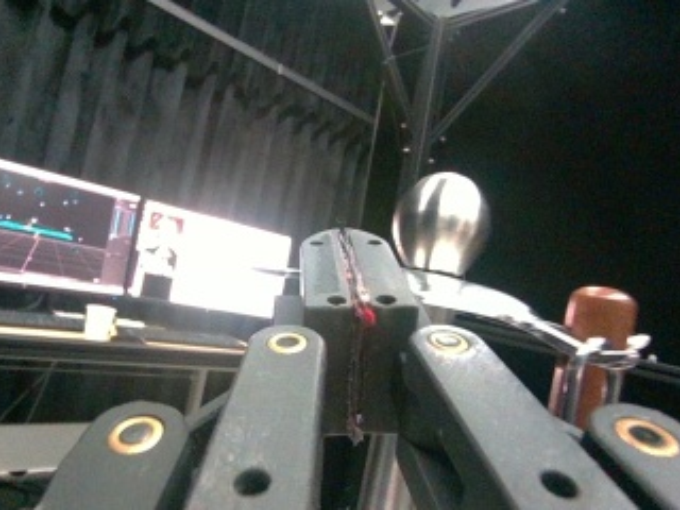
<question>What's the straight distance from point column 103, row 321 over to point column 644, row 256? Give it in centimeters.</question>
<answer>~136.7 cm</answer>
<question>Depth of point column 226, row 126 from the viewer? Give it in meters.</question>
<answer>~2.132 m</answer>
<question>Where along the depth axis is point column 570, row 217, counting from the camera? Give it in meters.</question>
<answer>~1.327 m</answer>
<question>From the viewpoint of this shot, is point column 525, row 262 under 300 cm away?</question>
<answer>yes</answer>
